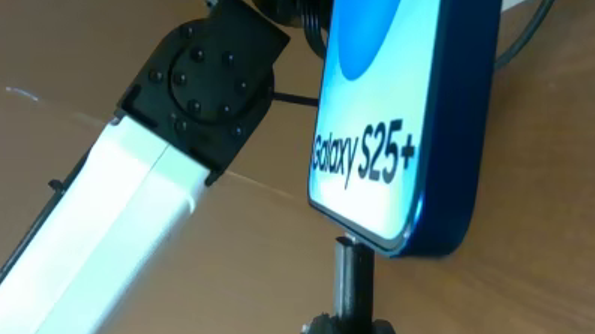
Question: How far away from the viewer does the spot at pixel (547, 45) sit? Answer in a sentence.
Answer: The spot at pixel (547, 45) has a depth from the camera of 60.6 centimetres.

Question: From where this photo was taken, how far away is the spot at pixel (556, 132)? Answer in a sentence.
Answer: The camera sees the spot at pixel (556, 132) at a depth of 52.1 centimetres.

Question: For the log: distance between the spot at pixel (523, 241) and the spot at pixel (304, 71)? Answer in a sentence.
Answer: From the spot at pixel (523, 241) to the spot at pixel (304, 71) it is 50.3 centimetres.

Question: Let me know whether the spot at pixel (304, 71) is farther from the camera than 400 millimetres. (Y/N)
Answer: Y

